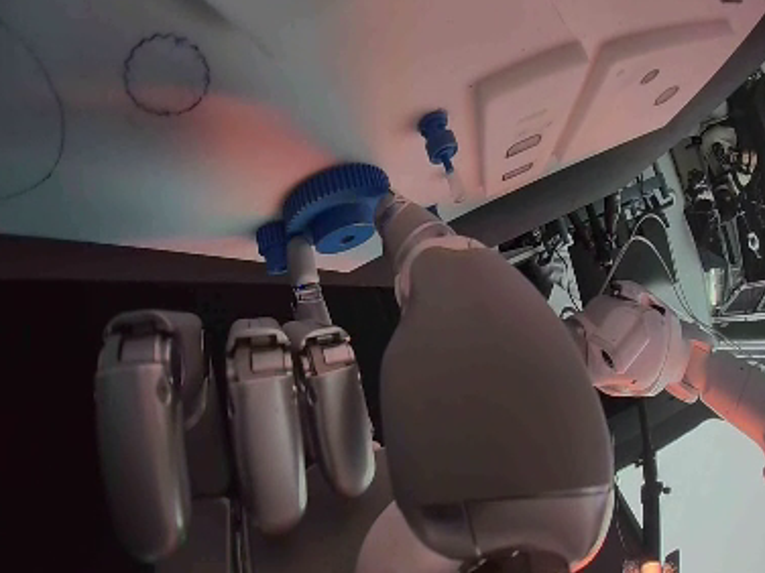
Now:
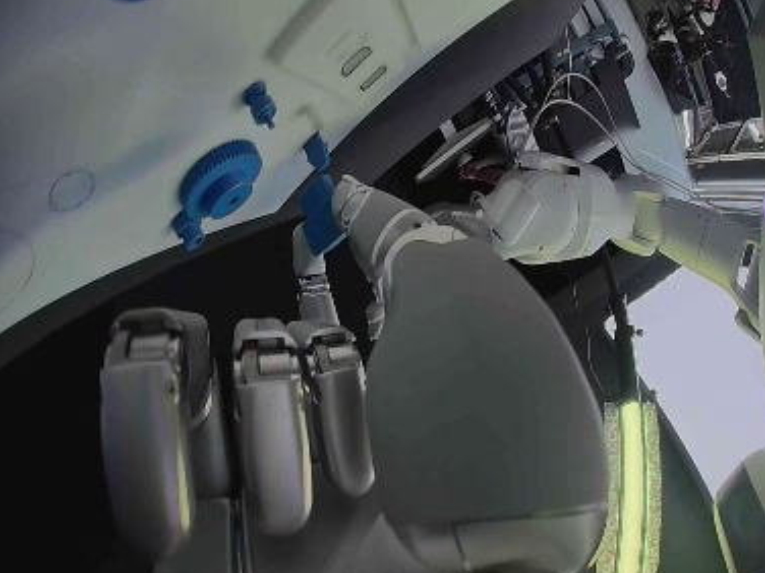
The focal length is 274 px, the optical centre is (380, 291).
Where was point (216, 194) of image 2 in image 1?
[334, 222]
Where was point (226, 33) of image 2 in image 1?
[469, 23]
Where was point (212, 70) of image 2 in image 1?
[425, 57]
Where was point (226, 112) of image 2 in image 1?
[390, 130]
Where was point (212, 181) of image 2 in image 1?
[335, 204]
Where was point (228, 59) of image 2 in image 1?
[445, 59]
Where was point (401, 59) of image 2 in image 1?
[544, 164]
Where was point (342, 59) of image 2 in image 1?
[519, 137]
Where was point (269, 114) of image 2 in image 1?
[448, 155]
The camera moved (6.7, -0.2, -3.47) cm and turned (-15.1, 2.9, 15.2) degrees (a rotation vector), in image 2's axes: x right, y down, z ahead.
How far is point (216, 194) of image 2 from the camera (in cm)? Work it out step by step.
Match in image 1: (334, 222)
Lens distortion: too large to triangulate
Estimated depth ≈ 15.4 cm
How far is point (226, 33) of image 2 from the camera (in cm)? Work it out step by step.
Match in image 1: (469, 23)
Lens distortion: too large to triangulate
Estimated depth ≈ 8.2 cm
